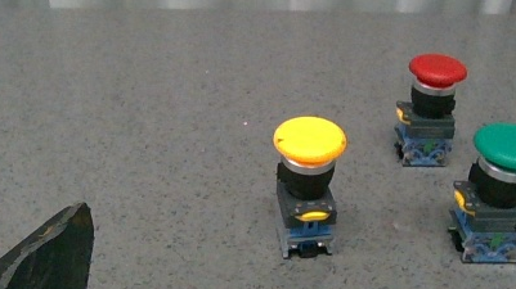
Say how far the tool tip is from the green button seen at [501, 192].
Answer:
216 millimetres.
fingertips to the red button seen at [433, 107], forward component along the approach axis only?
Answer:
231 millimetres.
does the gripper need to shift right to line up with the red button seen at [433, 107]
Answer:
Yes.
